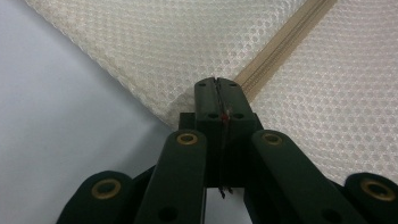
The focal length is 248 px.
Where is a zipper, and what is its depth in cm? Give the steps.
Position in the image: (298, 24)
Endpoints: (295, 9), (313, 26)
Apparent size = sqrt((313 - 295)^2 + (26 - 9)^2) = 25 px
Actual size: about 1.2 cm
Depth = focal length * actual size / apparent size = 248 * 1.2 / 25 = 11.9 cm
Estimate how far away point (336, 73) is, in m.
0.11
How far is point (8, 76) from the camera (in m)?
0.11
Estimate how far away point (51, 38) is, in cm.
12.3
